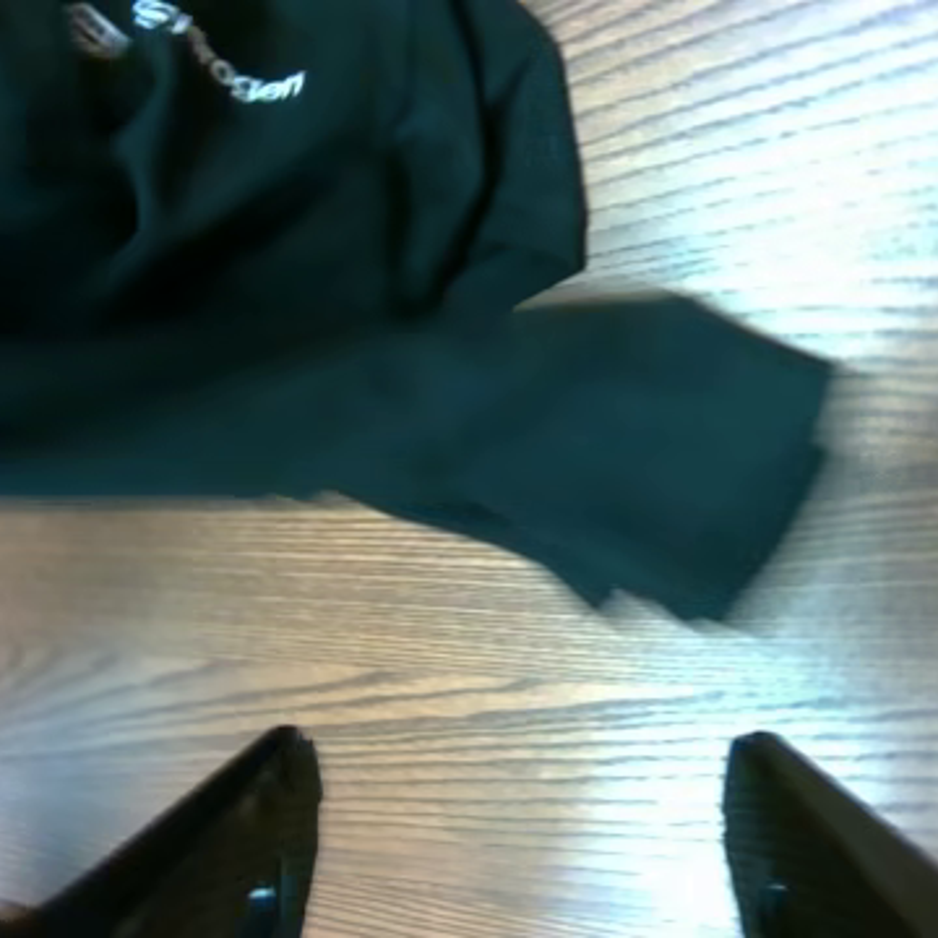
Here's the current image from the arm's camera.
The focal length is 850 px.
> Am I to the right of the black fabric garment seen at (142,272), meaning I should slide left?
Yes.
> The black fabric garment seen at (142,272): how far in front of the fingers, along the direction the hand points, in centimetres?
Along the tool axis, the black fabric garment seen at (142,272) sits beyond the tool tip by 29.0 centimetres.
